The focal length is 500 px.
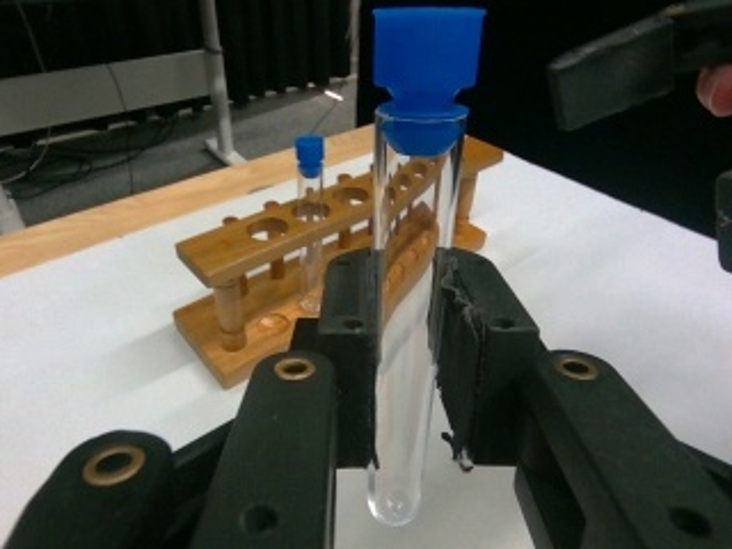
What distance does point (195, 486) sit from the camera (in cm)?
6.8

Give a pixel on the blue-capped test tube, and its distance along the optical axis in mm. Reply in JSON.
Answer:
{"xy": [412, 284], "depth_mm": 79}

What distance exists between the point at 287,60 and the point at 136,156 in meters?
0.93

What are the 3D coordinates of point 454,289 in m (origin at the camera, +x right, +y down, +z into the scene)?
(0.015, 0.002, 0.083)

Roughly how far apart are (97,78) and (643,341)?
1690mm

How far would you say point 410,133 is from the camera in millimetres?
66

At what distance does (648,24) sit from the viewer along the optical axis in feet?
0.56

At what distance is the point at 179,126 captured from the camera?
6.990 ft

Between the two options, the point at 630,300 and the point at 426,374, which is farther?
the point at 630,300

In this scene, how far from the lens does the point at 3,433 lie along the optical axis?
0.26 meters

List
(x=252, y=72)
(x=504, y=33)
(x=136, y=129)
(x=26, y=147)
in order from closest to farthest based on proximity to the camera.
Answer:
1. (x=504, y=33)
2. (x=26, y=147)
3. (x=136, y=129)
4. (x=252, y=72)

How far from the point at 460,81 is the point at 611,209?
475mm

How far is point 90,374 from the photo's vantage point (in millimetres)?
294

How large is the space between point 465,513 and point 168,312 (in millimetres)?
228

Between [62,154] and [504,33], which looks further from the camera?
[62,154]

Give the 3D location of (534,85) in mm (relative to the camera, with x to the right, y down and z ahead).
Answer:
(360, -404, 1065)

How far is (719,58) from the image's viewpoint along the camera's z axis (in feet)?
0.54

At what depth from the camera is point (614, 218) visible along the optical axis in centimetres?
46.6
